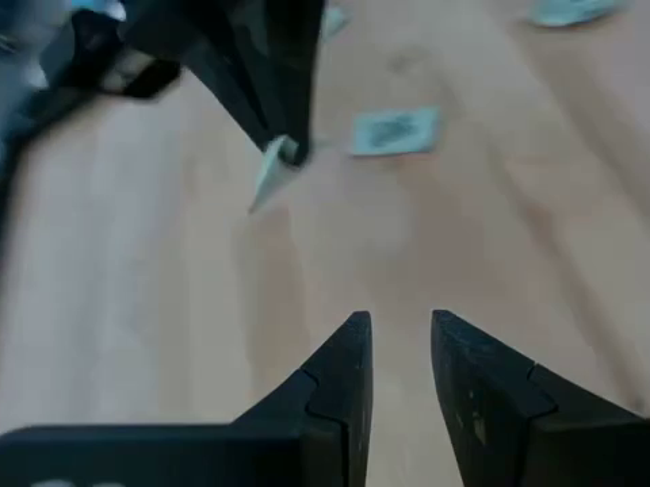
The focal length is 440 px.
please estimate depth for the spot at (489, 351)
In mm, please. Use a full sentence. The distance between the lens and the spot at (489, 351) is 79 millimetres.
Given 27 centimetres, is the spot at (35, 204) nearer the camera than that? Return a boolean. False
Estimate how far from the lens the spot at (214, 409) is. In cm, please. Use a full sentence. Seen from the camera, the spot at (214, 409) lies at a depth of 28.0 centimetres.
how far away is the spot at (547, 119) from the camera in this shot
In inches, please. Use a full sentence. The z-distance from the camera to the spot at (547, 119) is 9.6 inches.
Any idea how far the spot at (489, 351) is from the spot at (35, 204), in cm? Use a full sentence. The segment joining the spot at (489, 351) and the spot at (35, 204) has a length of 56.4 centimetres.
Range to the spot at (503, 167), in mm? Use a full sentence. From the lens, the spot at (503, 167) is about 245 millimetres away.
